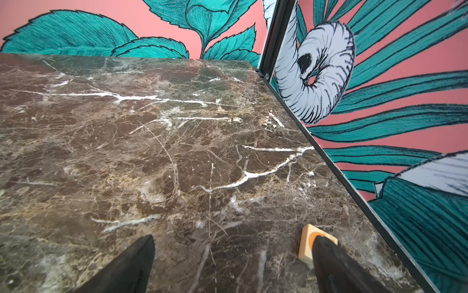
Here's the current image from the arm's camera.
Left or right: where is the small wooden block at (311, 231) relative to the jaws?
right

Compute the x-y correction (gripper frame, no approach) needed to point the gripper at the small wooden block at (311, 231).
right 8.0 cm / down 5.1 cm

